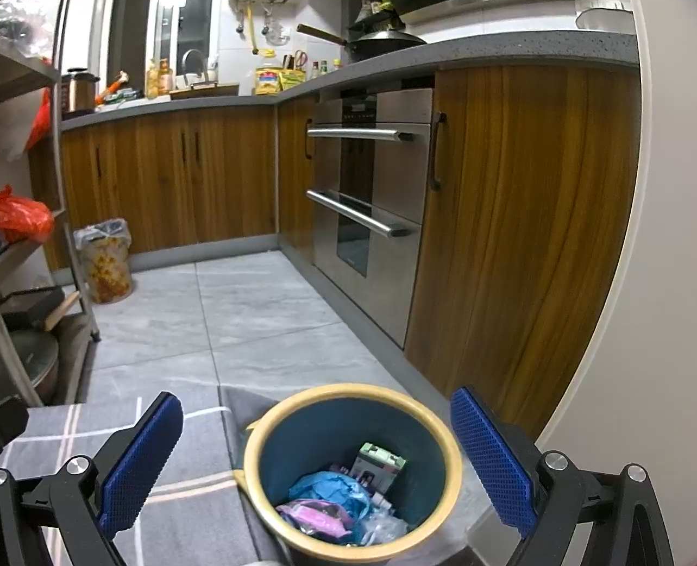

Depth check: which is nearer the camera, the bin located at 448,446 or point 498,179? The bin located at 448,446.
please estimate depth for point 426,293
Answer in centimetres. It's 70.2 cm away.
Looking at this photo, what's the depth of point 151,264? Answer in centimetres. Looks like 142.5 cm.
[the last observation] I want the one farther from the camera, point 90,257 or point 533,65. Point 90,257.
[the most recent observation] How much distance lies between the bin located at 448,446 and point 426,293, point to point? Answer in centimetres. ~37.8 cm
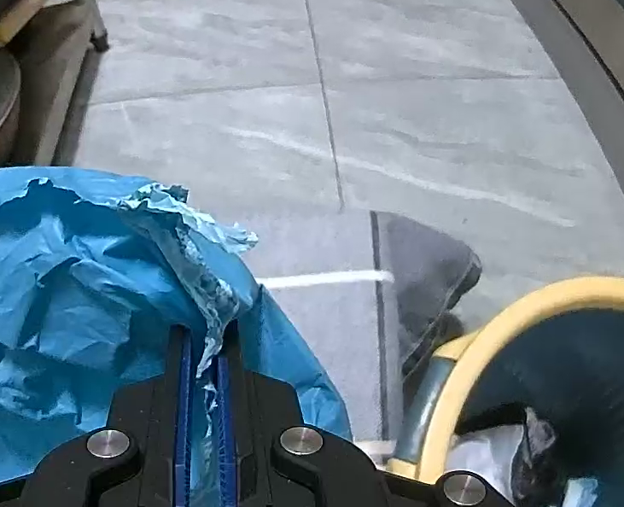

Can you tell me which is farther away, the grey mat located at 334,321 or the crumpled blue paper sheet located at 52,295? Farther: the grey mat
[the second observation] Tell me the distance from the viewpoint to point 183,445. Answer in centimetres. Roughly 8.1 cm from the viewpoint.
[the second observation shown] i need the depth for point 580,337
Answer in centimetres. Point 580,337 sits about 34.7 cm away.
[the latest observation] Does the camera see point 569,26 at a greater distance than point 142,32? no
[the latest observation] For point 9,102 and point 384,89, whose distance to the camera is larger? Point 384,89 is farther.
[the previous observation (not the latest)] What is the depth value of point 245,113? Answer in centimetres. 135.8 cm or so.
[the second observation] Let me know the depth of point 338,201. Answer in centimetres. I'd say 69.8 cm.
